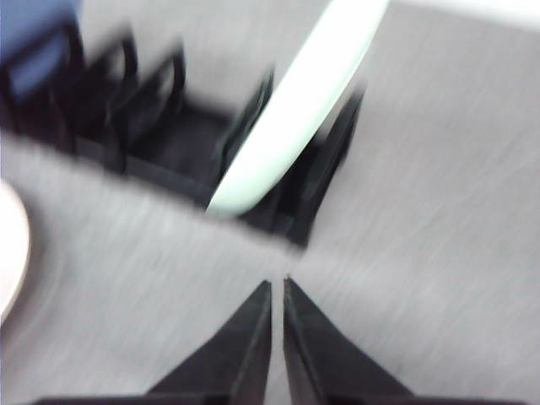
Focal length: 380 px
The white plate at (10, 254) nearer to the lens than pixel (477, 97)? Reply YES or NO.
YES
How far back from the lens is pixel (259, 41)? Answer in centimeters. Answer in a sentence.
Relative to the camera, pixel (259, 41) sits at a depth of 49.8 cm.
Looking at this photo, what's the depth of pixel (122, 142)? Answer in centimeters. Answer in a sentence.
Seen from the camera, pixel (122, 142) lies at a depth of 32.7 cm.
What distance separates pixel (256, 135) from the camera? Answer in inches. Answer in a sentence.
The distance from the camera to pixel (256, 135) is 7.6 in.
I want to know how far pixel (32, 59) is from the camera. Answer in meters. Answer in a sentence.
The distance between the lens and pixel (32, 59) is 0.361 m.
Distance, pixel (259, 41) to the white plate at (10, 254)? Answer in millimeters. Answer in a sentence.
The distance of pixel (259, 41) from the white plate at (10, 254) is about 370 mm.
